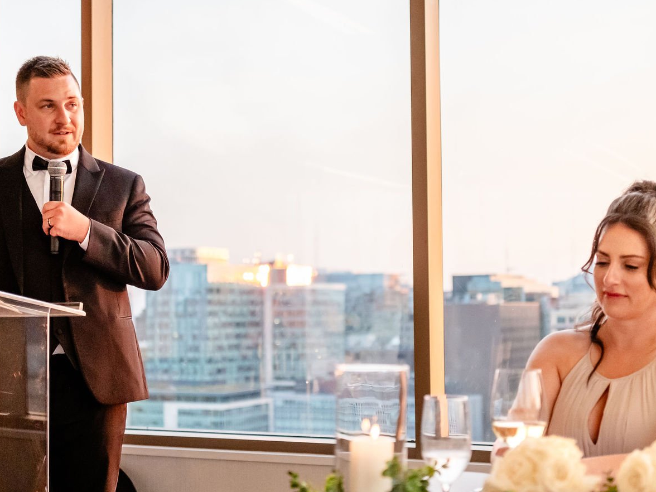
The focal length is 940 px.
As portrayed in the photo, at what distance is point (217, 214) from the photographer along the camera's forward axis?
13.0ft

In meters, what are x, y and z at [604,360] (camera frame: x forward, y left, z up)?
(2.22, -0.65, -0.27)

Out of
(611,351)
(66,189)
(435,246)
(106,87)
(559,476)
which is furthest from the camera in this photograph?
(106,87)

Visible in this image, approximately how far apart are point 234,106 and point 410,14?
0.87m

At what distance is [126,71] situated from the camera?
13.5 feet

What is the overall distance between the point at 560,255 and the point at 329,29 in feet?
4.21

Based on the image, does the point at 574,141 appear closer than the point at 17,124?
Yes

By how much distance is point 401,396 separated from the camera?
117 centimetres

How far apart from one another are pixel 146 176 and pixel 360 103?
1.04m

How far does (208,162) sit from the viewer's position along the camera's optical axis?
156 inches

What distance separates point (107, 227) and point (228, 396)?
4.68 ft

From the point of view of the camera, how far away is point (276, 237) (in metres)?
3.84

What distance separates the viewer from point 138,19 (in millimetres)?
4110

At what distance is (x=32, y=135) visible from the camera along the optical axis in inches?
111

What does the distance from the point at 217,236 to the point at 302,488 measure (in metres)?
2.86

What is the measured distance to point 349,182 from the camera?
3.70 meters

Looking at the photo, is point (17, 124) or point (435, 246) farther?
point (17, 124)

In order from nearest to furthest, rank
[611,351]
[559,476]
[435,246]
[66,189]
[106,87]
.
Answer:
[559,476] → [611,351] → [66,189] → [435,246] → [106,87]

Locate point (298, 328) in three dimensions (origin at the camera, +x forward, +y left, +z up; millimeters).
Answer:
(3799, 120, -334)

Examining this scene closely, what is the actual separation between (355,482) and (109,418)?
67.3 inches

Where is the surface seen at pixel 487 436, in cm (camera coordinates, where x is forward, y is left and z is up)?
(332, -56, -67)

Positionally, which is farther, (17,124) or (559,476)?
(17,124)

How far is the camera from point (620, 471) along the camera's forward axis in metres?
1.07
